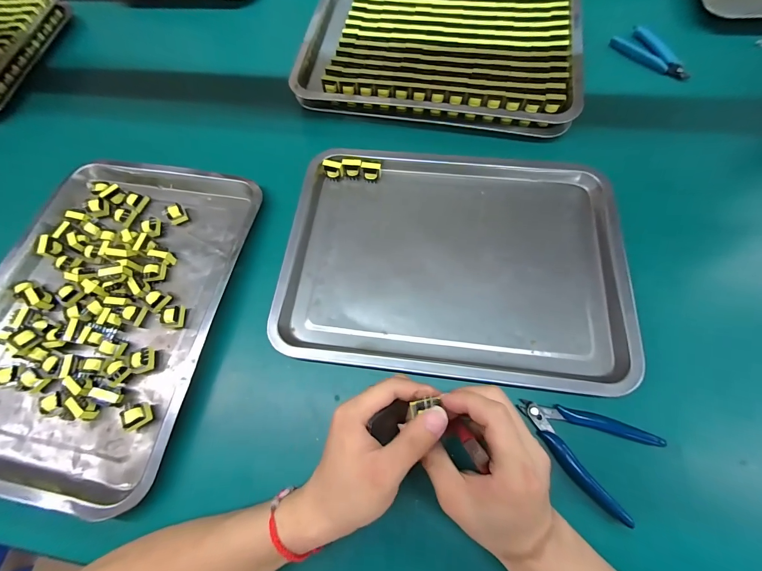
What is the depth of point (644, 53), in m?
0.478
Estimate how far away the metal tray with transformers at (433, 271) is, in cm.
38.8
